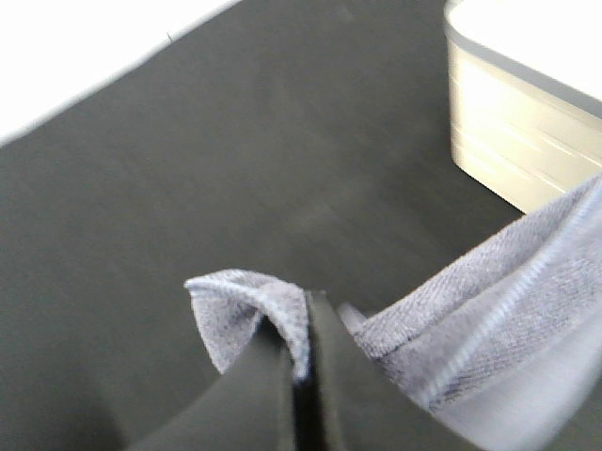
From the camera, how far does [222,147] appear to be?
71.7cm

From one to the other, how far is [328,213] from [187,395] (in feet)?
0.883

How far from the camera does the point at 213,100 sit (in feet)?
2.599

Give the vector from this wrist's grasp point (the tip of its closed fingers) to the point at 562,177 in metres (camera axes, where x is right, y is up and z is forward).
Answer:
(0.259, 0.059, 0.339)

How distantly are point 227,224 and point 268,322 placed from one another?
0.536 m

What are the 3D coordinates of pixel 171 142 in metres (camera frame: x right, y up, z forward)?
(-0.205, 0.101, 0.749)

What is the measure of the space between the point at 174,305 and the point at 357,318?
22.5 cm

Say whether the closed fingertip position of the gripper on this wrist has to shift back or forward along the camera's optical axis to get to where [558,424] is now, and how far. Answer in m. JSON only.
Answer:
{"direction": "forward", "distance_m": 0.279}

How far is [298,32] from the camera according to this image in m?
0.858

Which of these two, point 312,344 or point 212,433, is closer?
point 212,433

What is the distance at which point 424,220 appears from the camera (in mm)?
569

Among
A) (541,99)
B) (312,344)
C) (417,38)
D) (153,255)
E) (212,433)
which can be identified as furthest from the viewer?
(417,38)

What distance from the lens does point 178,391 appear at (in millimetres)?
506

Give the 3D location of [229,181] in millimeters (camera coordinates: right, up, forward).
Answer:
(-100, 33, 672)

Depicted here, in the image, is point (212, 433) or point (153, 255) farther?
point (153, 255)

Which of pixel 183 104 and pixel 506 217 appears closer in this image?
pixel 506 217

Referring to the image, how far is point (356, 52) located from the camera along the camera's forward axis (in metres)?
0.791

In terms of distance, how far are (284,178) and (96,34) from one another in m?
0.507

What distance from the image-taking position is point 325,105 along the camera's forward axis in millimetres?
726

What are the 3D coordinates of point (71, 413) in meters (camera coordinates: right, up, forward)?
(-0.249, -0.229, 0.514)

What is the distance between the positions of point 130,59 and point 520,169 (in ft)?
2.437

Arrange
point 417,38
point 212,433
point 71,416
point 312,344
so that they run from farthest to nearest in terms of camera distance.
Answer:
point 417,38, point 71,416, point 312,344, point 212,433

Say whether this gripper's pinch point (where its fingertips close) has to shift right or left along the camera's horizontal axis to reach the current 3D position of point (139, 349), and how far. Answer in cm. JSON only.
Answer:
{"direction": "left", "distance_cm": 18.6}

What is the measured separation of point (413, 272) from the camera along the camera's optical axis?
532 mm

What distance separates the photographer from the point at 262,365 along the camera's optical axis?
0.082 meters

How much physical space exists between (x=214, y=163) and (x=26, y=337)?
332 millimetres

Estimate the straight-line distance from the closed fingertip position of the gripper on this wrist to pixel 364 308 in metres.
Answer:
0.412
